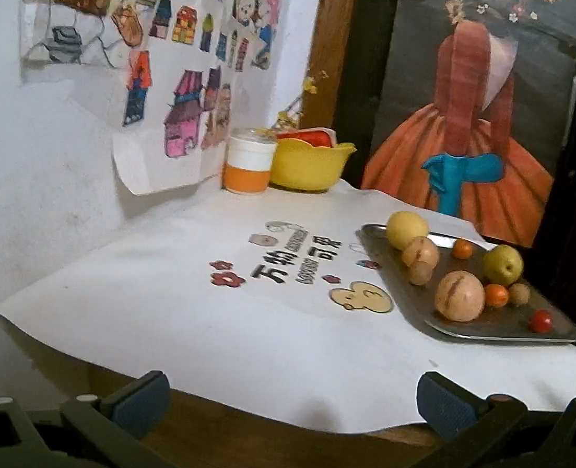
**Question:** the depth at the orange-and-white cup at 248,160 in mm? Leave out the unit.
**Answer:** 636

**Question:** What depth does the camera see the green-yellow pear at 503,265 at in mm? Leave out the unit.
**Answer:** 419

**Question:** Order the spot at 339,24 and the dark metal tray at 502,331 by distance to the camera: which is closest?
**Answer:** dark metal tray at 502,331

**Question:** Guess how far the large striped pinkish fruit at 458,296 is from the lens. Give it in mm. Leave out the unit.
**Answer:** 324

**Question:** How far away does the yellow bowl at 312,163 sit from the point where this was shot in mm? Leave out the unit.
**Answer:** 702

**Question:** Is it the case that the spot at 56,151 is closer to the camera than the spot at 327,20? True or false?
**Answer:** True

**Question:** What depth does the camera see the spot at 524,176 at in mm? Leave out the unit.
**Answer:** 1022

